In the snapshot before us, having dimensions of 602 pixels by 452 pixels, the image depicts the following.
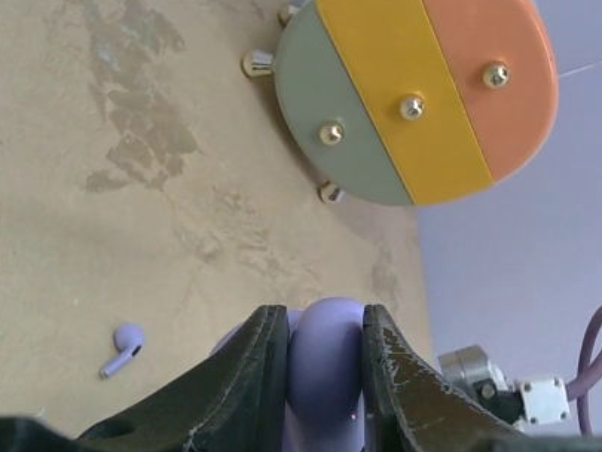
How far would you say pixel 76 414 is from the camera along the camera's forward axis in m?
0.31

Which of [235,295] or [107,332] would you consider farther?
[235,295]

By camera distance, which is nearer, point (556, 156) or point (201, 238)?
point (201, 238)

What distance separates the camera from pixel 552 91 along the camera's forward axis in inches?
17.93

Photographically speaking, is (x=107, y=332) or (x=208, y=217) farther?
(x=208, y=217)

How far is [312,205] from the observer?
58.5 cm

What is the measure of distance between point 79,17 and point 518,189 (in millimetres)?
642

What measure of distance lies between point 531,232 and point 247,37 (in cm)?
48.4

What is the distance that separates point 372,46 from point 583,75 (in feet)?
1.68

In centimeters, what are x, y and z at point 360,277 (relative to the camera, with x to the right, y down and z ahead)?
(6.7, 5.7, 64.2)

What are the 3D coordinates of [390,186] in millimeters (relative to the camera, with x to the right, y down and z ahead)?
(86, -38, 550)

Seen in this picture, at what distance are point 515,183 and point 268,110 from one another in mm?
443

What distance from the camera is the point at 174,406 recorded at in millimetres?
83

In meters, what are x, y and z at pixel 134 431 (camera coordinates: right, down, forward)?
(-0.020, 0.025, 0.072)

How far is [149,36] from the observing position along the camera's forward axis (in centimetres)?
42.8

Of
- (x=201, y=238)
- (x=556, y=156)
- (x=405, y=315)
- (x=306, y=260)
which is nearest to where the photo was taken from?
(x=201, y=238)

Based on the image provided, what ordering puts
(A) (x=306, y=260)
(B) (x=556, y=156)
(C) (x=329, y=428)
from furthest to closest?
(B) (x=556, y=156) > (A) (x=306, y=260) > (C) (x=329, y=428)

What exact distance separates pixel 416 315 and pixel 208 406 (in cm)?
71.7

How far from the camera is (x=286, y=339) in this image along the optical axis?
0.14 m

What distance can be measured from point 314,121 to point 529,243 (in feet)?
1.39

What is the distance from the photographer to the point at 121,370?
33.6cm

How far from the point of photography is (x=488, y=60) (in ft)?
1.48

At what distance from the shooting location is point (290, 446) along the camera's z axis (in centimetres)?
14.7
